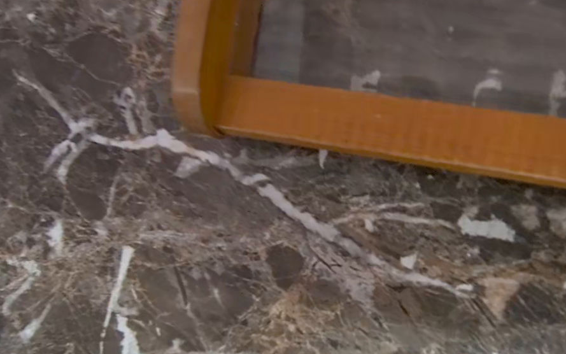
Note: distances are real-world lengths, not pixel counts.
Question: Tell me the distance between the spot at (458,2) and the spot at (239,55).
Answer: Approx. 8.8 centimeters

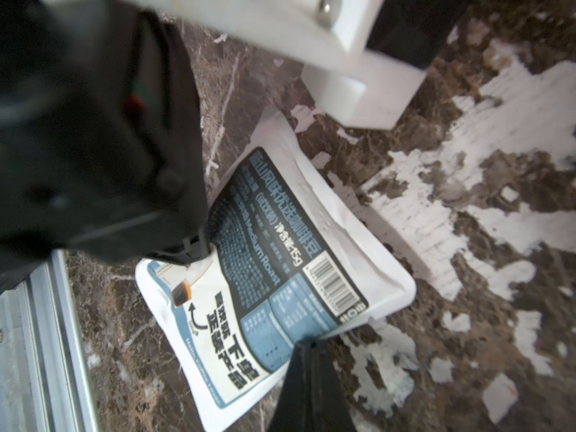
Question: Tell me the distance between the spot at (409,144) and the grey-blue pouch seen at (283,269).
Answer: Approx. 7.5 centimeters

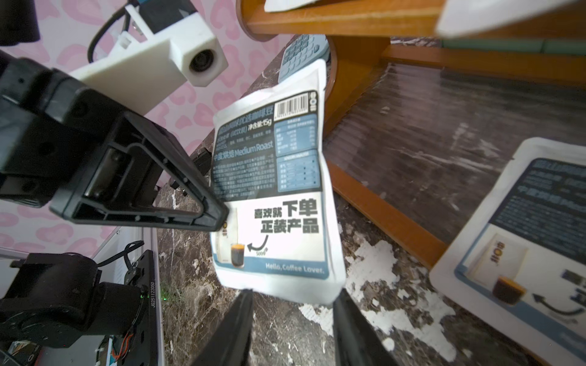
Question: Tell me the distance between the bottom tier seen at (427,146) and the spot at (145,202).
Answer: Approx. 24.9 centimeters

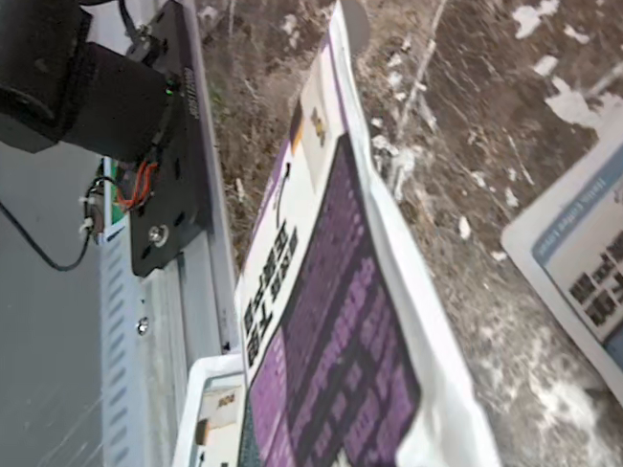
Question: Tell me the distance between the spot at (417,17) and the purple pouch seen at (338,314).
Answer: Approx. 21.2 centimeters

